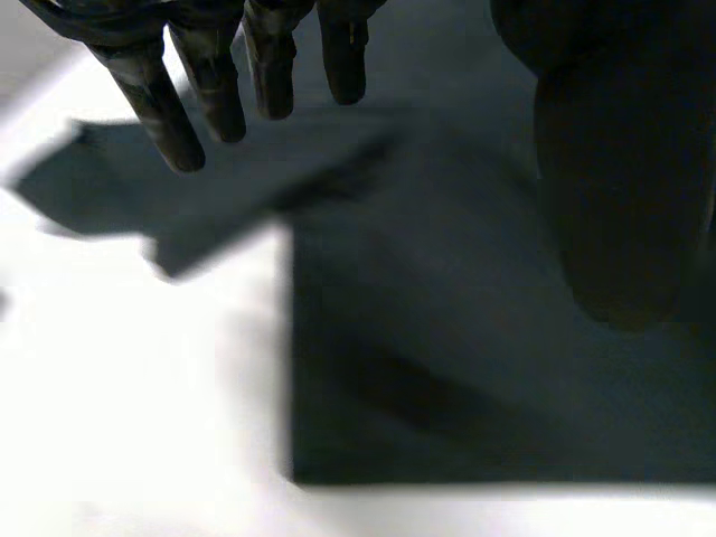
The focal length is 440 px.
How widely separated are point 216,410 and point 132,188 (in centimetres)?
24.2

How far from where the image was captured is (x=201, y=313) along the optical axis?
0.27 meters

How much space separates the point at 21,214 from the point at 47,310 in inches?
6.29

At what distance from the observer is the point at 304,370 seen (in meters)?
0.24

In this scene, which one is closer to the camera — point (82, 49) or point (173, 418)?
point (173, 418)

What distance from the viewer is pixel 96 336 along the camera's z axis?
287 mm

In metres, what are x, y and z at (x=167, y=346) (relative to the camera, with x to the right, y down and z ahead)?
(-0.117, 0.045, 0.266)

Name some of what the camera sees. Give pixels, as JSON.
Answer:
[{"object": "cloth", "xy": [470, 369]}]

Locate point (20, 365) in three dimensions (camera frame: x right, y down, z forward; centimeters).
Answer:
(-22.7, 6.3, 29.2)

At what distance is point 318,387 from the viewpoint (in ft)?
0.75

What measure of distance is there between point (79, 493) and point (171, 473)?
0.05 meters

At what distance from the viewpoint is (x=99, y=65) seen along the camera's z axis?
609mm

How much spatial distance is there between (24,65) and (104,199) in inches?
17.07

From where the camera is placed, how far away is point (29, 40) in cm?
63.4

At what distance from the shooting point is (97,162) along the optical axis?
1.403ft

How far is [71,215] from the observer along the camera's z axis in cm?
38.5

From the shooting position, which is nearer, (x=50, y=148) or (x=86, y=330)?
(x=86, y=330)

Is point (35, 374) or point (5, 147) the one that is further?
point (5, 147)
